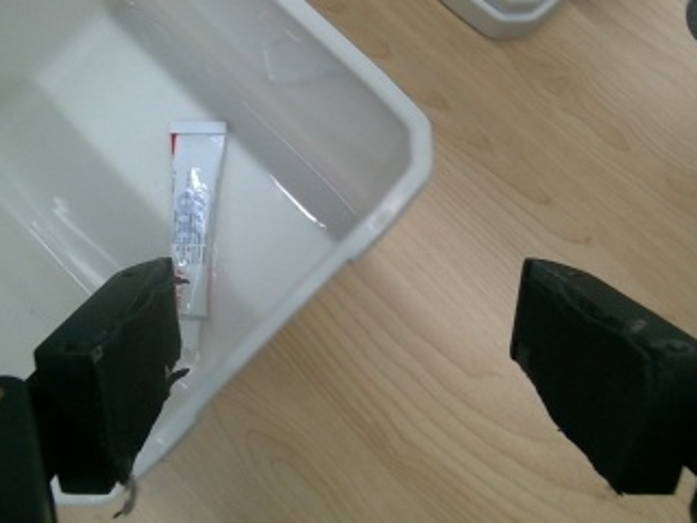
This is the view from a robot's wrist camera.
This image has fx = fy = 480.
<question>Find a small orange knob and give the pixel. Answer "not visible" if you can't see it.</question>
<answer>not visible</answer>
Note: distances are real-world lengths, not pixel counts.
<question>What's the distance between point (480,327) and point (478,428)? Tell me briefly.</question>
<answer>The estimated distance from point (478,428) to point (480,327) is 0.06 m.</answer>
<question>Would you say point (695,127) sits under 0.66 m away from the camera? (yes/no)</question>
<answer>Yes.</answer>
